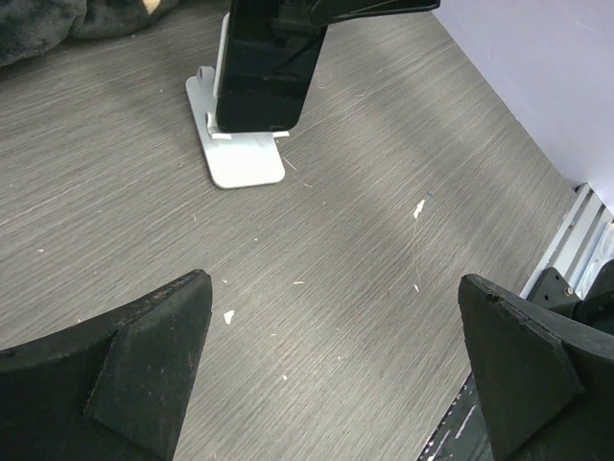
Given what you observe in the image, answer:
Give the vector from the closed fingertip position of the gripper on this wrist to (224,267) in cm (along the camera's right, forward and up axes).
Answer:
(-7.5, 18.4, -1.0)

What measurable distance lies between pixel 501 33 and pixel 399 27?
0.161 meters

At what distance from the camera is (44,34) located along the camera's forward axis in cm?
28.6

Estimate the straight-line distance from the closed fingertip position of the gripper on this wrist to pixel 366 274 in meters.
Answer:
0.242

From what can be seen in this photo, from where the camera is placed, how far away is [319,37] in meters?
0.300

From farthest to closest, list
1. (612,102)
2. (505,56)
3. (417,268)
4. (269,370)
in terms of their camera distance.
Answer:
(505,56)
(612,102)
(417,268)
(269,370)

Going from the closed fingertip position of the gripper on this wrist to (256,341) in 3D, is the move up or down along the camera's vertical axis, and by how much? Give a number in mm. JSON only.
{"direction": "down", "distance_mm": 66}

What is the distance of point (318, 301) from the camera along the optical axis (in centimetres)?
35.5

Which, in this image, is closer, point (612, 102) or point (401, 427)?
point (401, 427)

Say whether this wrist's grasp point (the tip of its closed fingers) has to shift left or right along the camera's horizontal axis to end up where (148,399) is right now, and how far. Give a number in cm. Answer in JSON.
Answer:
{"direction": "left", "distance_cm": 4.8}

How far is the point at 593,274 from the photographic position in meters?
0.529

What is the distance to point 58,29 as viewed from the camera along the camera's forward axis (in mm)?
294

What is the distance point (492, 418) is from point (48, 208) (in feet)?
0.996

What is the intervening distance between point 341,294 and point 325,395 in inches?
3.34

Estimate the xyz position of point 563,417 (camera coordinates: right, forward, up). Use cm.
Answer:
(5.0, 7.6, -3.7)

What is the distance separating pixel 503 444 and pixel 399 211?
1.106 feet

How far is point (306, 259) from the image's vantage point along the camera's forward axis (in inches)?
14.36

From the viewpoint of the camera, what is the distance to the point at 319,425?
316 mm

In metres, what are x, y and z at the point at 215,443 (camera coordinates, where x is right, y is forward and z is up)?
(-0.062, 0.285, -0.144)

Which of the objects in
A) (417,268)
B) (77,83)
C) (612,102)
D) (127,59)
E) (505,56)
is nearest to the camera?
(77,83)

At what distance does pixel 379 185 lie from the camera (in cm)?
43.2

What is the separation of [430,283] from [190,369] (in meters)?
0.324

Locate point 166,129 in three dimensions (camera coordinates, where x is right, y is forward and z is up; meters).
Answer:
(-0.117, 0.357, 0.085)

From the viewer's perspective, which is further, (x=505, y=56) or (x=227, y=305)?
(x=505, y=56)

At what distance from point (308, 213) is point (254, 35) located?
15.8 centimetres

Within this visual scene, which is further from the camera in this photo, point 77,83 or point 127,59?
point 127,59

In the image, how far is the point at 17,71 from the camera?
0.325 metres
